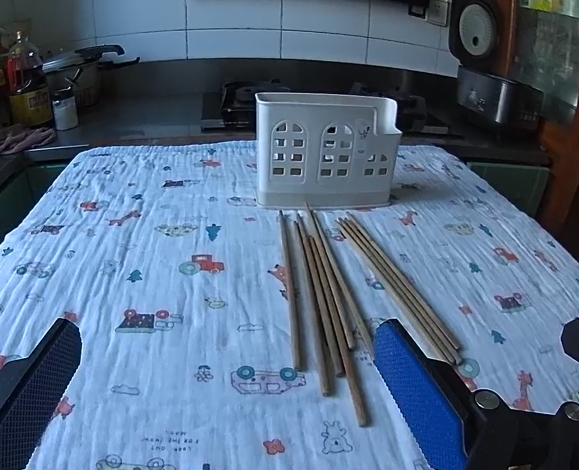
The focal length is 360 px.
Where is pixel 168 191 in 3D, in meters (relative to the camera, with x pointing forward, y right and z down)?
(0.507, -0.174, -0.063)

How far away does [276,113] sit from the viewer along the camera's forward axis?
0.415m

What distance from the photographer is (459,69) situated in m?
1.088

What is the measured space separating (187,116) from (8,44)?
0.723 metres

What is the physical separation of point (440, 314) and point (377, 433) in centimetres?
14.7

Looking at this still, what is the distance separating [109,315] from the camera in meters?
0.294

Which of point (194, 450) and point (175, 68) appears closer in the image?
point (194, 450)

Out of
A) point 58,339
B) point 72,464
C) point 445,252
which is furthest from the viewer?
point 445,252

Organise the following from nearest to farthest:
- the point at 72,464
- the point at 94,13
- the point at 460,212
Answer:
1. the point at 72,464
2. the point at 460,212
3. the point at 94,13

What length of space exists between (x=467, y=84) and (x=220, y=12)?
34.44 inches

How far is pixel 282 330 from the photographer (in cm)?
30.5

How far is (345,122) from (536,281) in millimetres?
318

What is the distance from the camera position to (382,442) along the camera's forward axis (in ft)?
0.716

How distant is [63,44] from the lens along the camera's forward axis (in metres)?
0.974

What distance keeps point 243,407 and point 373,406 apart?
0.313ft

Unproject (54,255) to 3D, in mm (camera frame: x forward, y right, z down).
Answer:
(346, -261, 26)

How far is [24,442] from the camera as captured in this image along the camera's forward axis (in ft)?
0.189

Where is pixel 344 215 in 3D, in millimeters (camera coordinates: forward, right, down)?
(470, 72, -24)

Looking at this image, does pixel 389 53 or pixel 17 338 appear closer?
pixel 17 338

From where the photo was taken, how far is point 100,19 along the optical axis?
3.171 ft

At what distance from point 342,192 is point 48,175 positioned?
68.6 centimetres

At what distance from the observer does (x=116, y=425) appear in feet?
0.675

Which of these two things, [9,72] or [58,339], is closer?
[58,339]
